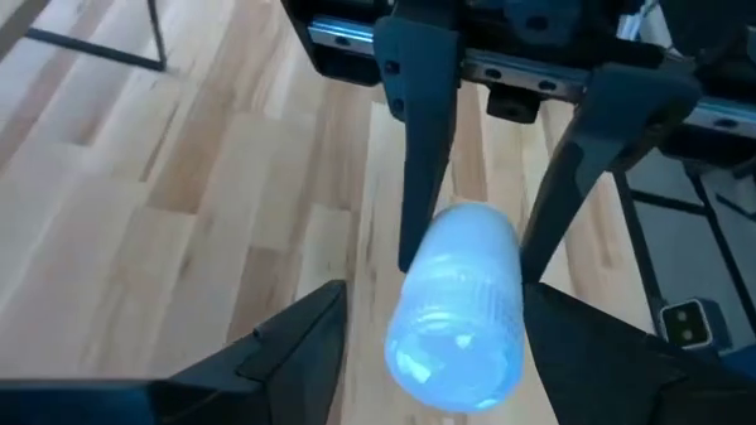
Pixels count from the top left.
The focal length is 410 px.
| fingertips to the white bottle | 0.5 inches |
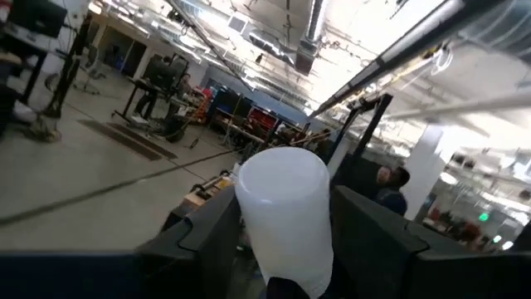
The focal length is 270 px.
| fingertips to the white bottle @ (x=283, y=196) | 1.0 inches |
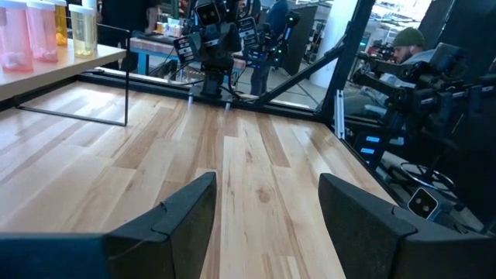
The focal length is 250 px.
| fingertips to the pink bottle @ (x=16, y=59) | 10.9 inches |
